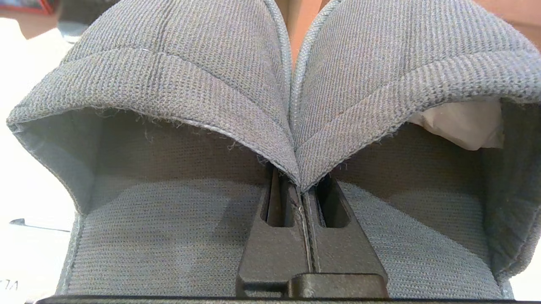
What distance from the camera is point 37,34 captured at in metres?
0.712

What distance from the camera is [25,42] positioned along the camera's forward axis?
27.63 inches

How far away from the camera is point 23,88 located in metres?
0.724

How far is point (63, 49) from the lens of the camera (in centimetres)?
70.1
